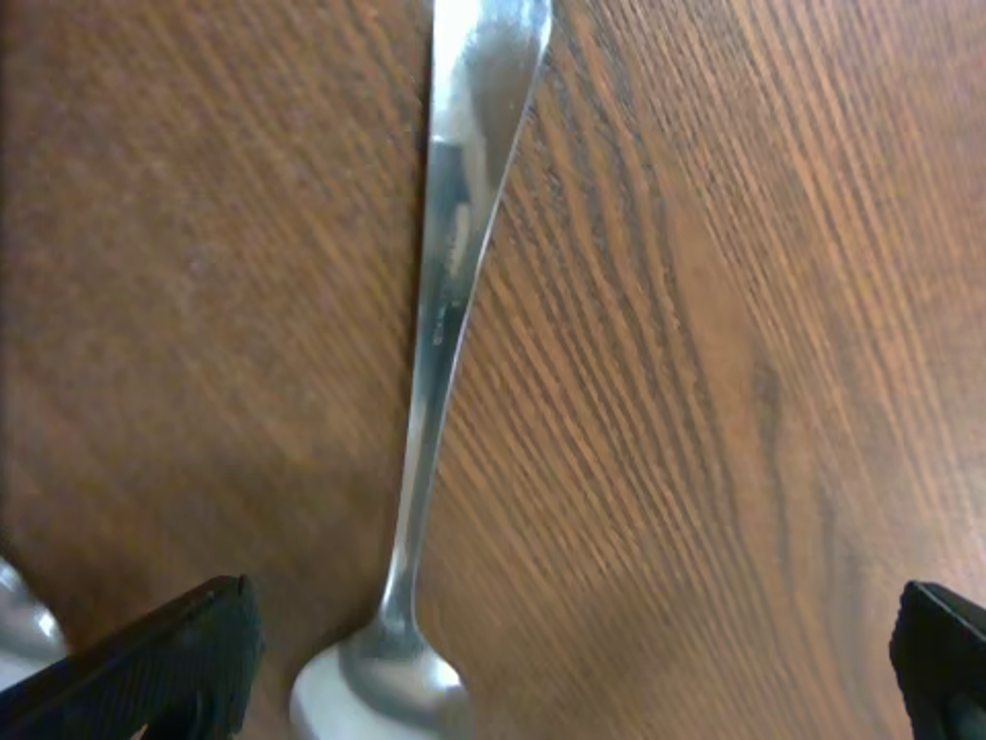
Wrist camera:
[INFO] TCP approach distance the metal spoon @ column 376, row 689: 4.2 centimeters
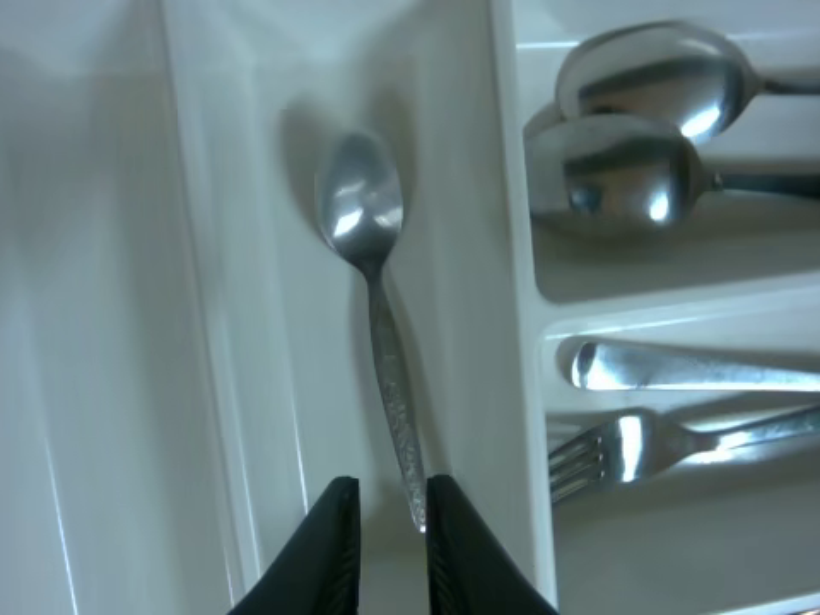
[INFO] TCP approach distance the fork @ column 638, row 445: 9.3 centimeters
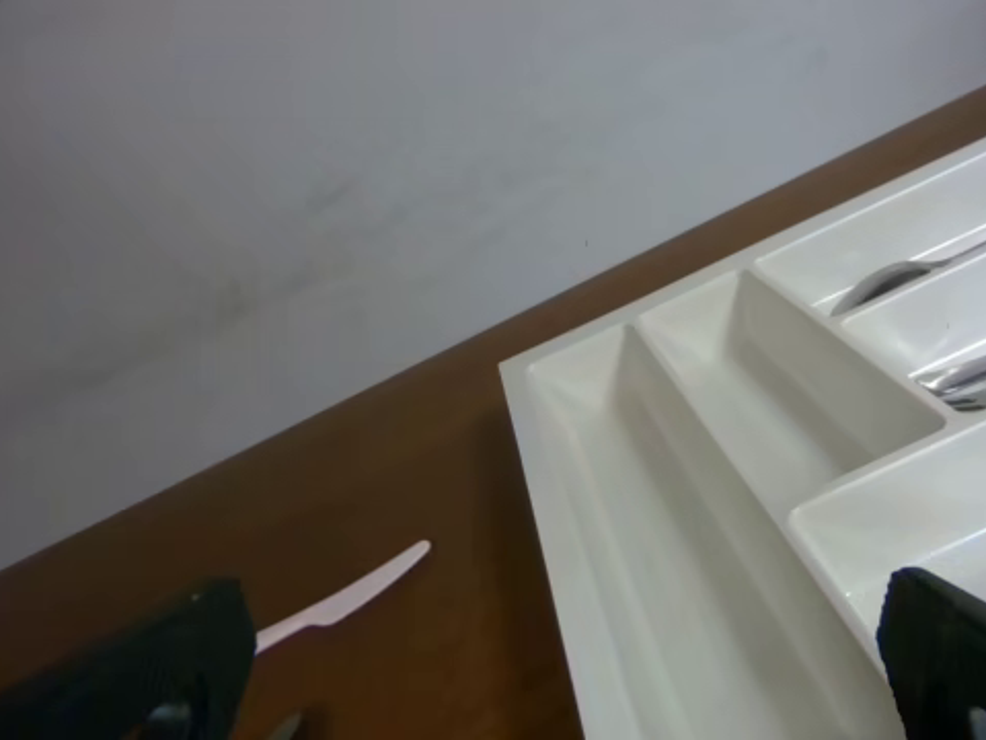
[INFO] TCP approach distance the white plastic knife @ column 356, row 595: 22.2 centimeters
